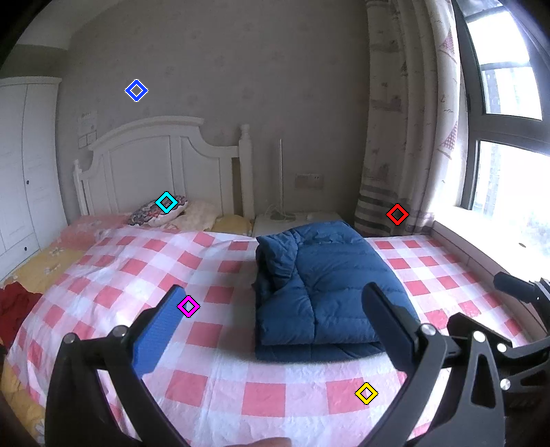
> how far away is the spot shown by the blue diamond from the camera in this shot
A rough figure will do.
Approx. 1006 millimeters
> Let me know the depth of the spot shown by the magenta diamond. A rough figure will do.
Approx. 389 millimeters
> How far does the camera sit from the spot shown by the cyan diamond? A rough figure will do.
Approx. 1076 millimeters
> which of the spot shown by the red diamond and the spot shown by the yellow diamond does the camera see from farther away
The spot shown by the red diamond
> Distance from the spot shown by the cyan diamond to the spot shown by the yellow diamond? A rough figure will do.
Approx. 1195 millimeters
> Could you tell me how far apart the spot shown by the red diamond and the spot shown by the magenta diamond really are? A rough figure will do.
Approx. 898 millimeters
